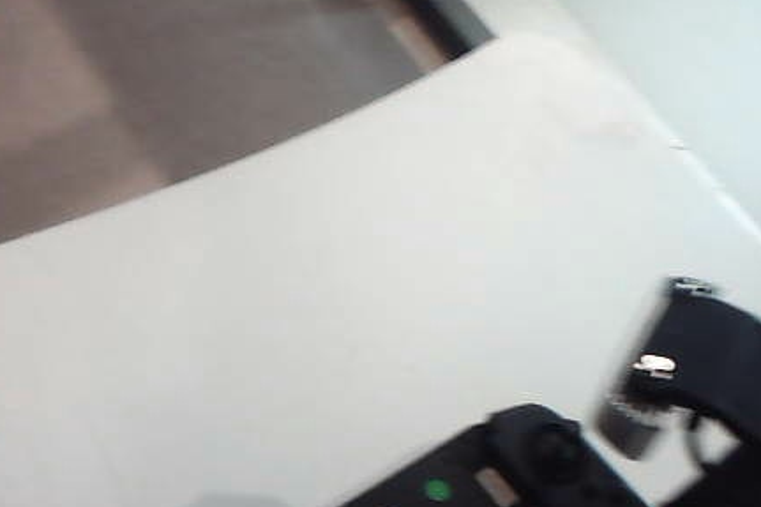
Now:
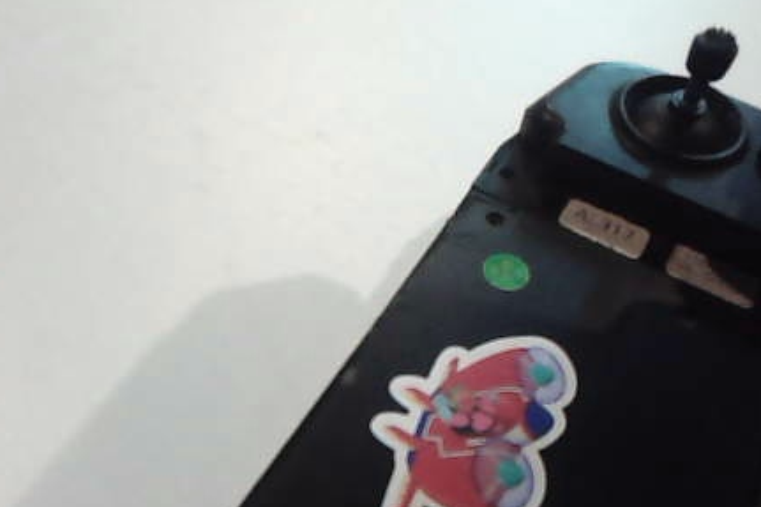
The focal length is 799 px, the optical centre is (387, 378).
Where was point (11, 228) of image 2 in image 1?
[226, 375]
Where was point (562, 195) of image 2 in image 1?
[485, 463]
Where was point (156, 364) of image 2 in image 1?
[265, 466]
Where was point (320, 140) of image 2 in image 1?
[387, 378]
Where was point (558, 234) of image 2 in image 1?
[471, 482]
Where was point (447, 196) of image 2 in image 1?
[439, 431]
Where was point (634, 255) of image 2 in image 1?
[504, 506]
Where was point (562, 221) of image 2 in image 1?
[477, 476]
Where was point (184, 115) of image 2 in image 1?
[326, 341]
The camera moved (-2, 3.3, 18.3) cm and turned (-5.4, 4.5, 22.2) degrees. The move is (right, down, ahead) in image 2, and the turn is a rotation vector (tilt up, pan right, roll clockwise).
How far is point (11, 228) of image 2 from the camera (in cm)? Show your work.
Match in image 1: (226, 375)
Lens distortion: small
Without the rotation = (226, 375) rotated by (5.4, -4.5, -22.2) degrees = (157, 375)
Disparity in y = 375 − 228 = 147 px
Pixels from centre = 375 − 378 = -3 px
Depth = (focal length × move down − pixels from centre × move ahead) / disparity = (799 × 3.3 − (-3) × 18.3) / 147 = (2636.7 − (-54.9)) / 147 = 2691.6 / 147 = 18.3 cm
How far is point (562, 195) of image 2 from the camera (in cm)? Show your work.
Match in image 1: (485, 463)
Lens distortion: small
Without the rotation = (485, 463) rotated by (5.4, -4.5, -22.2) degrees = (433, 358)
Disparity in y = 358 − 195 = 163 px
Pixels from centre = 358 − 378 = -20 px
Depth = (focal length × move down − pixels from centre × move ahead) / disparity = (799 × 3.3 − (-20) × 18.3) / 163 = (2636.7 − (-366)) / 163 = 3002.7 / 163 = 18.4 cm
